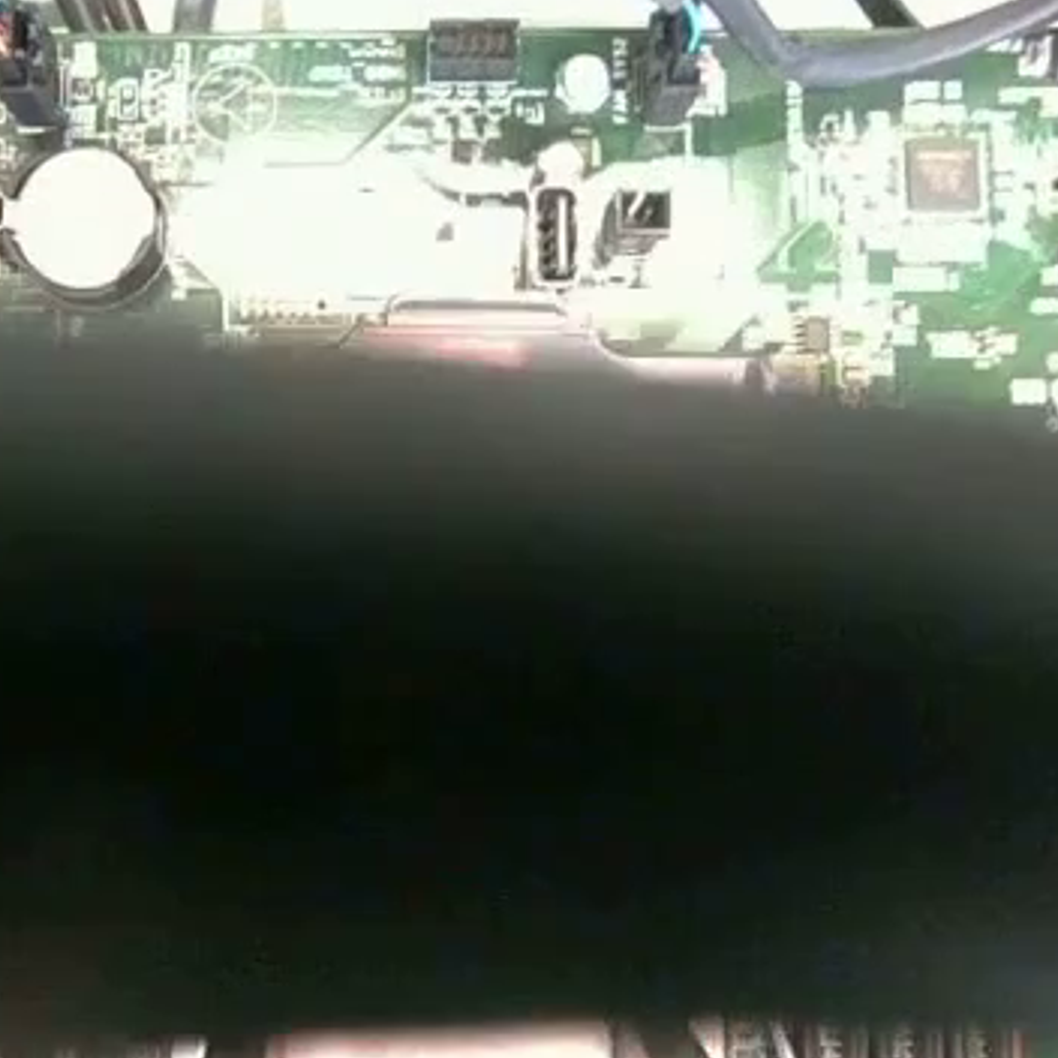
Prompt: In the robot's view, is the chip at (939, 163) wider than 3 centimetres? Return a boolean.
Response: False

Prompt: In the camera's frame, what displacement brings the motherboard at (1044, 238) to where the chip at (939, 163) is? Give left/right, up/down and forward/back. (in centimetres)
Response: 1.5 centimetres to the left, 1.1 centimetres up and 0.1 centimetres forward

